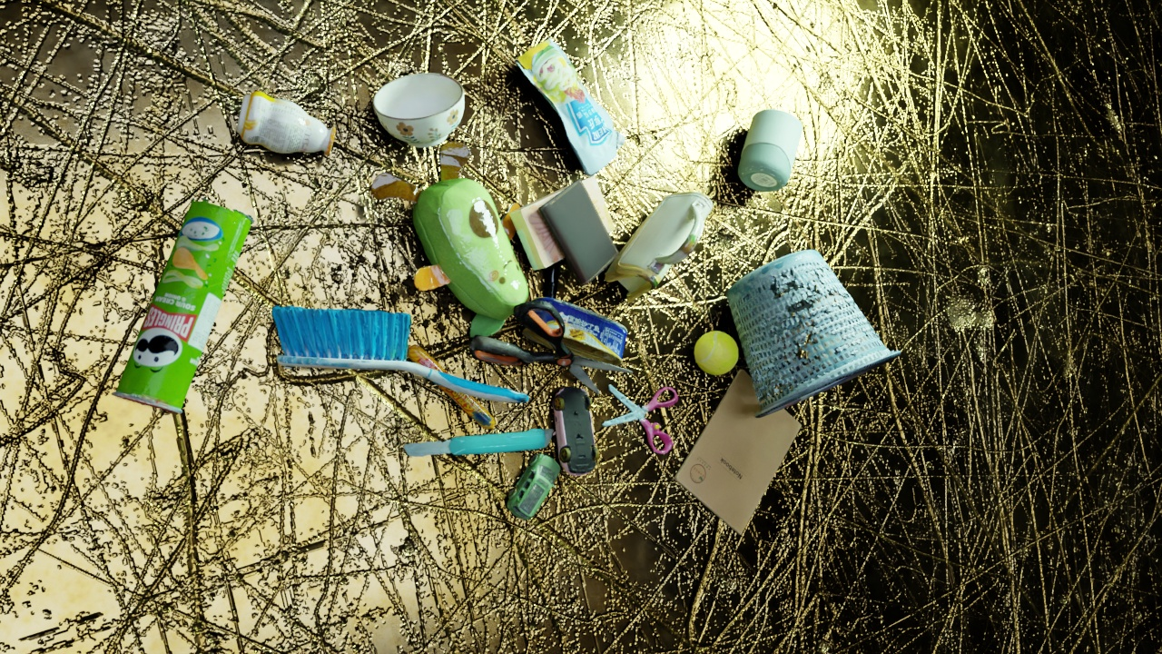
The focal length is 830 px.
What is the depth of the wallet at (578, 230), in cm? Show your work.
Edge pixels: (560, 190), (604, 269)
Actual span ≈ 12.4 cm
Span in pixels = √((604 − 560)² + (269 − 190)²) = 90 px
Distance from the camera = focal length × actual span ÷ span in pixels = 830 × 12.4 ÷ 90 = 114.4 cm
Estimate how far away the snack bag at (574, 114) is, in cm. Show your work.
Edge pixels: (535, 45), (608, 163)
Actual span ≈ 19.7 cm
Span in pixels = √((608 − 535)² + (163 − 45)²) = 139 px
Distance from the camera = focal length × actual span ÷ span in pixels = 830 × 19.7 ÷ 139 = 117.6 cm
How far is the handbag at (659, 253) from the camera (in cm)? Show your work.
Edge pixels: (711, 200), (627, 298)
Actual span ≈ 17.9 cm
Span in pixels = √((711 − 627)² + (298 − 200)²) = 129 px
Distance from the camera = focal length × actual span ÷ span in pixels = 830 × 17.9 ÷ 129 = 115.2 cm
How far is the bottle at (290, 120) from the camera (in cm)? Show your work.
Edge pixels: (239, 113), (333, 141)
Actual span ≈ 11.7 cm
Span in pixels = √((333 − 239)² + (141 − 113)²) = 98 px
Distance from the camera = focal length × actual span ÷ span in pixels = 830 × 11.7 ÷ 98 = 99.1 cm
